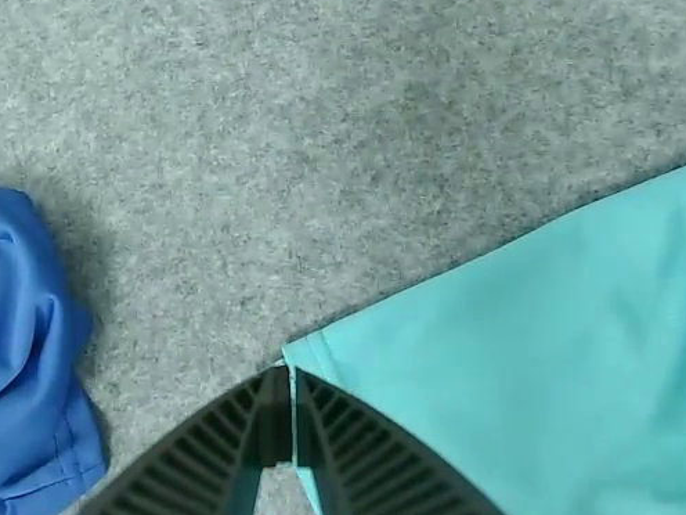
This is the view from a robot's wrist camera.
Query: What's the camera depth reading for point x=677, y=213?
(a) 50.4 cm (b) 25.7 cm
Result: b
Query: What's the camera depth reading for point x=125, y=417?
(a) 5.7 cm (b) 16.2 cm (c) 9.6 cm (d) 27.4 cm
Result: d
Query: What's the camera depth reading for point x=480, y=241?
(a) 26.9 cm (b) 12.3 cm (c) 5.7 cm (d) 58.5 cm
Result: a
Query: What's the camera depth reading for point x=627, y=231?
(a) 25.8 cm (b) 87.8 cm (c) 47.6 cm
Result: a
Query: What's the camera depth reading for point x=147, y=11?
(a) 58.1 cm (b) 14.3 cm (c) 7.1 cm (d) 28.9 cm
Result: d
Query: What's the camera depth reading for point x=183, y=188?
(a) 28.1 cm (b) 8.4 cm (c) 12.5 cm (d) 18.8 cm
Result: a
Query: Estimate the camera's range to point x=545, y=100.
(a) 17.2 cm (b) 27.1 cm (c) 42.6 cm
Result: b
